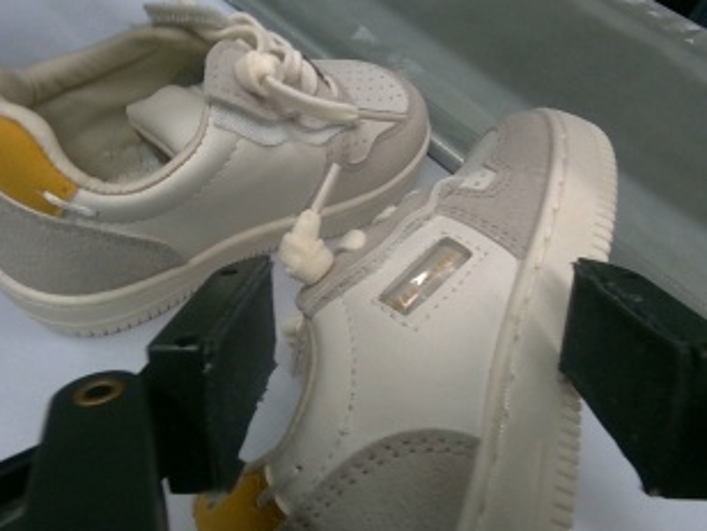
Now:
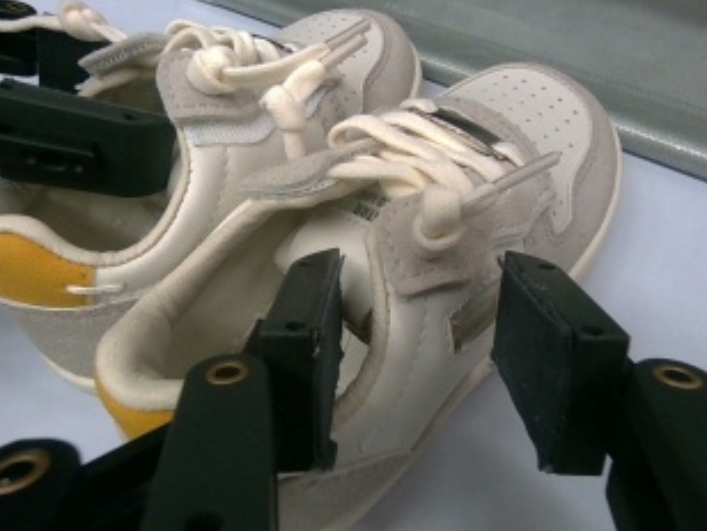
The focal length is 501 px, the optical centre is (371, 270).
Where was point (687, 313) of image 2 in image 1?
hidden
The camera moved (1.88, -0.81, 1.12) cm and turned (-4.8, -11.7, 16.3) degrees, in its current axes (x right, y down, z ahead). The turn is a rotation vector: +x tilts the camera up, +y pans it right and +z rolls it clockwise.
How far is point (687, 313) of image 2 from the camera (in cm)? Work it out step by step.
Match in image 1: hidden, so can't triangulate
Estimated depth ≈ 14.2 cm
